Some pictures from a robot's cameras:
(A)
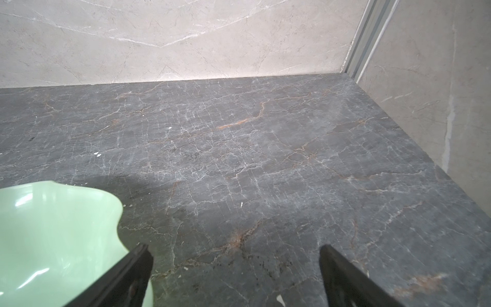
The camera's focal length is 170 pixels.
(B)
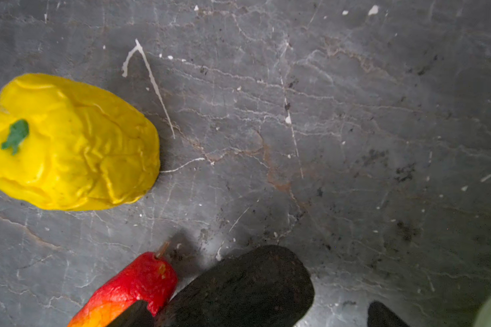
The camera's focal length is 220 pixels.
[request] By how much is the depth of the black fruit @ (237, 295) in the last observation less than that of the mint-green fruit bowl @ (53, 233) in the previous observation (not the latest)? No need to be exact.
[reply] 4 cm
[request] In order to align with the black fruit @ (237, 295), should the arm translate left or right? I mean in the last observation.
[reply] Left
